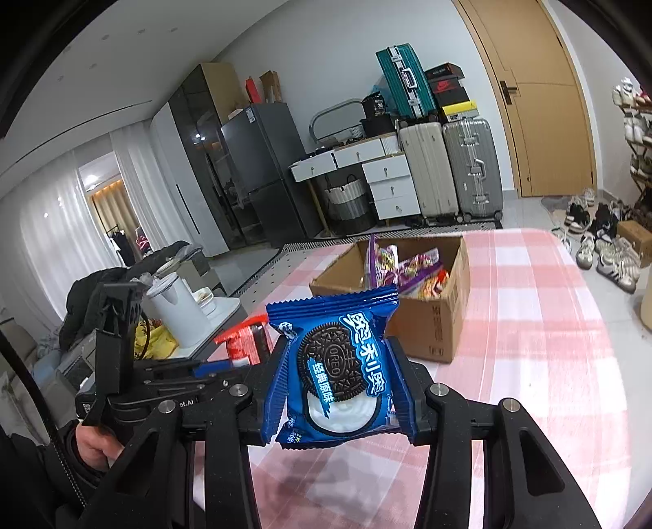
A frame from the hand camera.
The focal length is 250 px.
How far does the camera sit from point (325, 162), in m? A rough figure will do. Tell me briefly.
It's roughly 2.0 m from the lens.

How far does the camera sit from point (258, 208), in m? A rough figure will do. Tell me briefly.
It's roughly 2.6 m from the lens.

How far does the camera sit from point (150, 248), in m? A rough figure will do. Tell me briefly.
It's roughly 3.1 m from the lens.

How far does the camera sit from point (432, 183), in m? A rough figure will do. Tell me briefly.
It's roughly 1.8 m from the lens.

